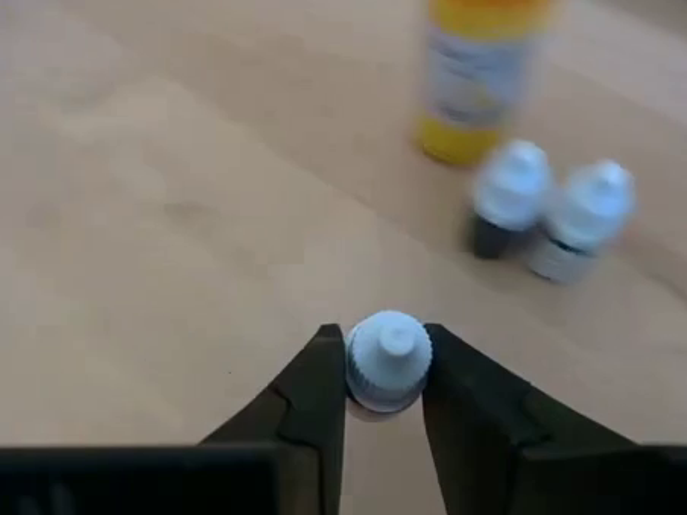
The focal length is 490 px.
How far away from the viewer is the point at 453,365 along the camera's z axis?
0.083 meters

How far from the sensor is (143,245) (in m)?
0.178

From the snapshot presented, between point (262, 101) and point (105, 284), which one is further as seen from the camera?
point (262, 101)

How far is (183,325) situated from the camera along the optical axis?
0.539 ft

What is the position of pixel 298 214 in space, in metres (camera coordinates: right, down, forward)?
(-0.016, -0.015, 0.178)

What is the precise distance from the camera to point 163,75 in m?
0.211

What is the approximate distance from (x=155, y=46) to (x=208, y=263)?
0.374 ft

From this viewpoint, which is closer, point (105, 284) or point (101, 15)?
point (105, 284)

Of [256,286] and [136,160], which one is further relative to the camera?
[136,160]

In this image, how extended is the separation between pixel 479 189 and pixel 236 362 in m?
0.092

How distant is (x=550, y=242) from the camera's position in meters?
0.143

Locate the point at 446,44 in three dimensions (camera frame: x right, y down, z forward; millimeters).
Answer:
(28, -58, 134)

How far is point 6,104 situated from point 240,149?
0.114 m

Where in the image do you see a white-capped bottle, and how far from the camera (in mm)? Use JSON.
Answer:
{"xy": [385, 359], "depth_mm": 84}

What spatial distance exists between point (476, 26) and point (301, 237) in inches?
3.38

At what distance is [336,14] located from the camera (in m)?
0.217

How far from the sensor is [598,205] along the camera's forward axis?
0.412 ft

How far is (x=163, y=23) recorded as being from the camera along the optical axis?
0.225 m
